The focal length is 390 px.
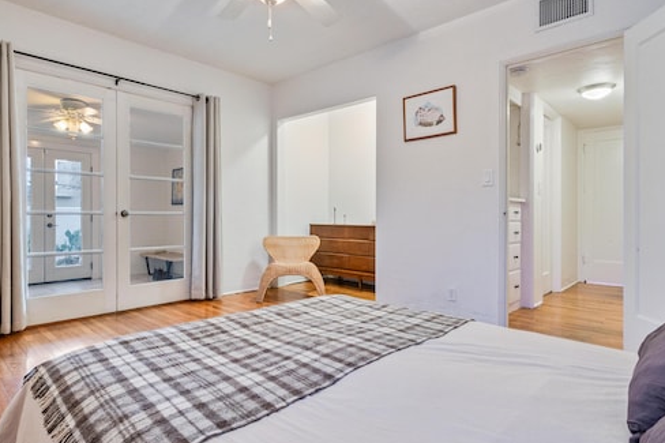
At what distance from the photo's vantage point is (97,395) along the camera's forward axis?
2.91ft

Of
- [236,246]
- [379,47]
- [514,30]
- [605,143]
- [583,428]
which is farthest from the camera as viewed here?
[605,143]

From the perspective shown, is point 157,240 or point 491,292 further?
point 157,240

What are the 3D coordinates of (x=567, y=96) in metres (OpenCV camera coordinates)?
(2.60, -1.39, 4.38)

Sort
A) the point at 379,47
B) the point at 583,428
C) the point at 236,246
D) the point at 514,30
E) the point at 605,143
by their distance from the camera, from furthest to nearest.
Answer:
the point at 605,143 > the point at 236,246 > the point at 379,47 > the point at 514,30 > the point at 583,428

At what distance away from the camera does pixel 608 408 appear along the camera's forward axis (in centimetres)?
86

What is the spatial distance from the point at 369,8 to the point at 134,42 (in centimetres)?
226

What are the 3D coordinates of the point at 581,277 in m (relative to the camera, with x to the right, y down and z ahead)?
(3.60, 0.81, 5.75)

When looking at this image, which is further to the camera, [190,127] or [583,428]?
[190,127]

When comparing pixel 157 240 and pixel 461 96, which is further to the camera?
pixel 157 240

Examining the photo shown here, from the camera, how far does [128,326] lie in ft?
10.3

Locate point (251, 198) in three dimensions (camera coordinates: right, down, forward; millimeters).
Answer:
(-980, -280, 4636)

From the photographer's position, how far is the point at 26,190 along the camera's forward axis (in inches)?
120

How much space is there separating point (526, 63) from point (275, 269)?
9.57 feet

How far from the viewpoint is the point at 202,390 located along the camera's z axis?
0.91m

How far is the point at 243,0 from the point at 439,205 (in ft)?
6.96

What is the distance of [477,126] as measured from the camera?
3095 millimetres

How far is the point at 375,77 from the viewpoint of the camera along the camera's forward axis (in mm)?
3756

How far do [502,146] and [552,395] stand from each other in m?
2.39

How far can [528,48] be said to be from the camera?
283 cm

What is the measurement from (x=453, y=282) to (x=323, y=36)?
95.8 inches

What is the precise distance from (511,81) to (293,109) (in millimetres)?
2318

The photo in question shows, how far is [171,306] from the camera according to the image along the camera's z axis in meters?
3.88
